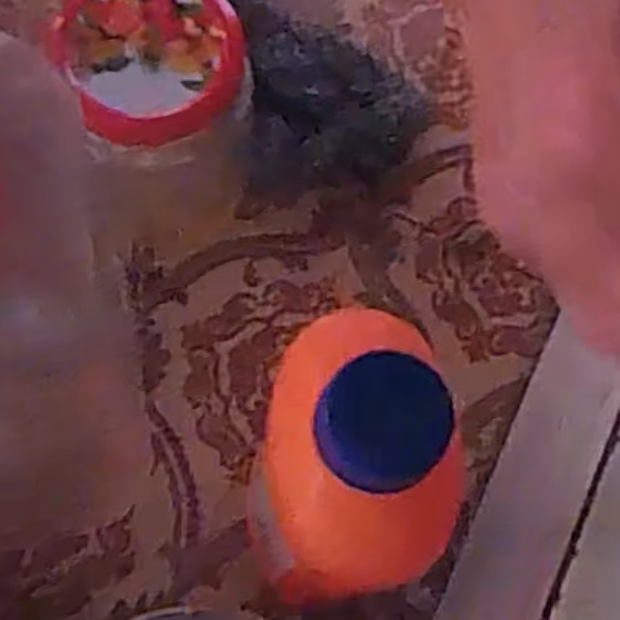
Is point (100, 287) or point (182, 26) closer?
point (182, 26)

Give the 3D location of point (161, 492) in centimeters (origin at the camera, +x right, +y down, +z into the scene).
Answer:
(-6.3, 7.7, 41.5)

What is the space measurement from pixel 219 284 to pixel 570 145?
29.6cm

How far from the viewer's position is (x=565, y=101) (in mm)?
162

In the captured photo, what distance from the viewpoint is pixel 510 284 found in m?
0.456

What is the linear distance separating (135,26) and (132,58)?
0.014 m

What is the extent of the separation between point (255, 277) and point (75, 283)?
0.268 ft

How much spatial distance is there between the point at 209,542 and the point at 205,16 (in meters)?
0.212

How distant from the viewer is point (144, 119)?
0.338 m

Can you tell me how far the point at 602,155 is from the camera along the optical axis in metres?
0.161

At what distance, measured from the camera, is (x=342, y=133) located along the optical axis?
450 millimetres

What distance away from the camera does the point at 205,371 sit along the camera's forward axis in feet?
1.420

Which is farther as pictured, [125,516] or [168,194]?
[168,194]

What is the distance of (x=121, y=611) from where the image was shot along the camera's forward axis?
39.7 cm

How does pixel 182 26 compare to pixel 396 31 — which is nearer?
pixel 182 26

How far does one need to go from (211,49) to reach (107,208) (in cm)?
12.7

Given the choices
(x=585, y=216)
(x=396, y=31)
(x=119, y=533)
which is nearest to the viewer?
(x=585, y=216)

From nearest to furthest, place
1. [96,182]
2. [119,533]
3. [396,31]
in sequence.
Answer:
[119,533] → [96,182] → [396,31]

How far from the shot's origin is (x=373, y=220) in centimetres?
46.1

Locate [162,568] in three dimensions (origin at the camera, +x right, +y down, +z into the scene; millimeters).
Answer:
(-61, 106, 405)

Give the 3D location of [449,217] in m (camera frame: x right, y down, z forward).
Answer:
(0.066, -0.044, 0.466)

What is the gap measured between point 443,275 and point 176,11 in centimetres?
18.1

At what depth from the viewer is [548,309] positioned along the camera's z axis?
45.3 cm
